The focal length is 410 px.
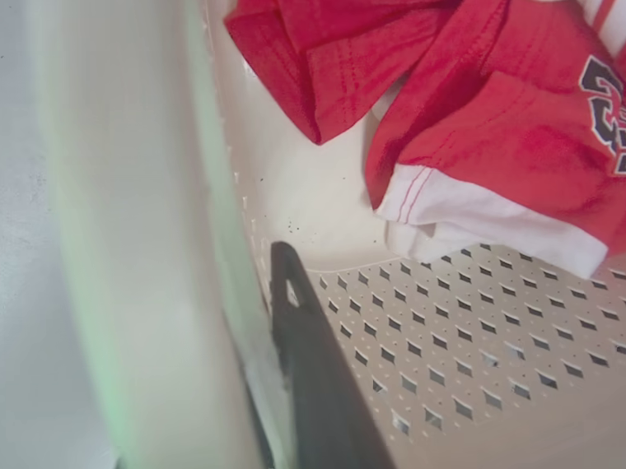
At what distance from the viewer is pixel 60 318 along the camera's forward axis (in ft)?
1.170

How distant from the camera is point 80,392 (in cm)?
39.4

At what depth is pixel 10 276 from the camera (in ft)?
1.084

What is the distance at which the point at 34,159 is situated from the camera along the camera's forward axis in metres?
0.306

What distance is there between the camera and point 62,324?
36.0 centimetres

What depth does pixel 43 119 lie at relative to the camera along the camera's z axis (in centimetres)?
29.8

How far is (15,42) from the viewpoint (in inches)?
10.70
